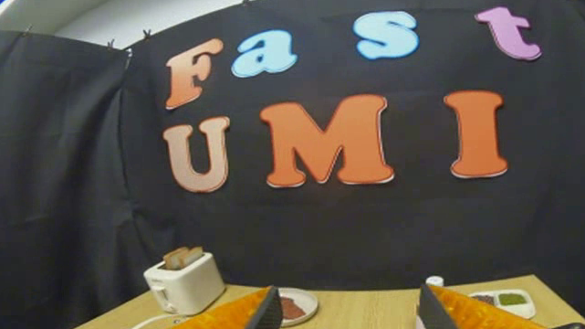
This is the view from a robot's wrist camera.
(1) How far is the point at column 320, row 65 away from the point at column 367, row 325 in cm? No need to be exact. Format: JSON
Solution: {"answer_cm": 71}
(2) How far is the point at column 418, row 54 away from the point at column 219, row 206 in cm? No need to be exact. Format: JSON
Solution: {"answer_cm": 80}
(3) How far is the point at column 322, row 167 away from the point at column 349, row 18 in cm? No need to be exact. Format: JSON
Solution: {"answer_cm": 47}
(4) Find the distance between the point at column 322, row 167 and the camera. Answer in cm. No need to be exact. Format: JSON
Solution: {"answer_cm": 82}
